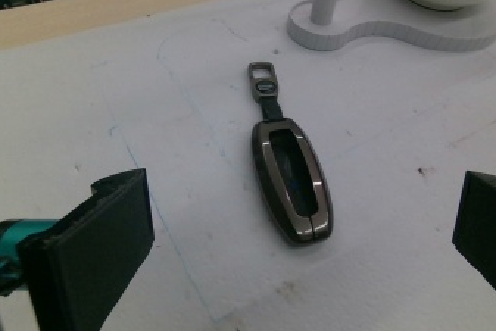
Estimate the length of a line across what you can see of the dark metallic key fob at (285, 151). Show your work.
True size ≈ 3.8 cm
Edges: (255, 163), (310, 142)
Size in the image = √((310 - 255)² + (163 - 142)²) = 59 px
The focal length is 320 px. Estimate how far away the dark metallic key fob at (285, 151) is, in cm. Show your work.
Depth = focal length · true size / size in the image = 320 · 3.8 / 59 = 20.6 cm
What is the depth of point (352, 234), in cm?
19.6
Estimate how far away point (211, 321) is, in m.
0.162
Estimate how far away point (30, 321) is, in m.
0.152
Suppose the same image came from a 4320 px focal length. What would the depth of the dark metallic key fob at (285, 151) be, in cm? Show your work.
Depth = focal length · true size / size in the image = 4320 · 3.8 / 59 = 278.2 cm
